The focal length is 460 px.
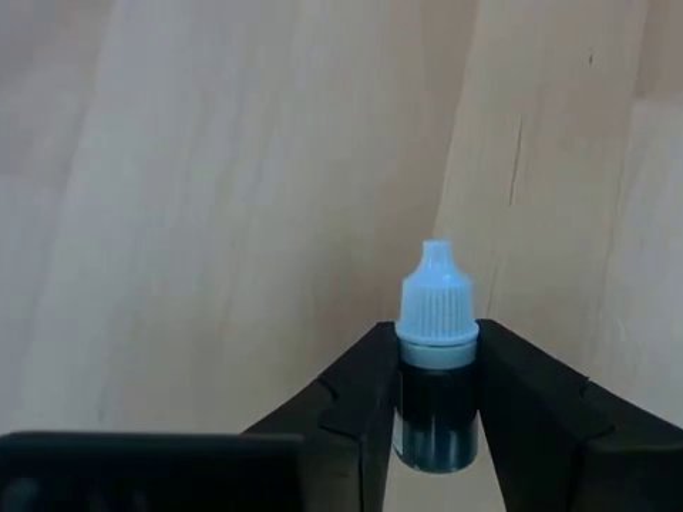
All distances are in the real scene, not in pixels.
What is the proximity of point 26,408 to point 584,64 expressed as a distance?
175mm

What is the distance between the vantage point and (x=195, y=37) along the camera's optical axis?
0.129 m

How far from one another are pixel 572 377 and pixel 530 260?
2.23 inches

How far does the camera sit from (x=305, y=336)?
0.122 m

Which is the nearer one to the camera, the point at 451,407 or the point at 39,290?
the point at 451,407

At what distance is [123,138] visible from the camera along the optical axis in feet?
0.417

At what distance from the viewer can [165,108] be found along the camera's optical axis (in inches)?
5.01

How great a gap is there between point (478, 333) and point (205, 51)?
0.103 m

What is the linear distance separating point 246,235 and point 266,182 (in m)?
0.015

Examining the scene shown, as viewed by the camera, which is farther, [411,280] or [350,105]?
[350,105]

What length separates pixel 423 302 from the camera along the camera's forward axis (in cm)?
9.2

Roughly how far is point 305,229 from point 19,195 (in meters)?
0.075

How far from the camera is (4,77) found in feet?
0.422

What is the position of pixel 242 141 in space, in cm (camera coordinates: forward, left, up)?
(12.6, 2.6, 3.1)

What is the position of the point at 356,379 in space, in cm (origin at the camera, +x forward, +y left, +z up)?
(7.4, -0.3, -2.0)

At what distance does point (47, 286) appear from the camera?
0.124 metres

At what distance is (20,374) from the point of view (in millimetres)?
123

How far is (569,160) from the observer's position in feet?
0.407

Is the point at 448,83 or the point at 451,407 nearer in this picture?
the point at 451,407

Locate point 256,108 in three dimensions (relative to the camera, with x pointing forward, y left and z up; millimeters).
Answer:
(127, 23, 40)

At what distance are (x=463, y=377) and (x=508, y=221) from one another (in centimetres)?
5.2
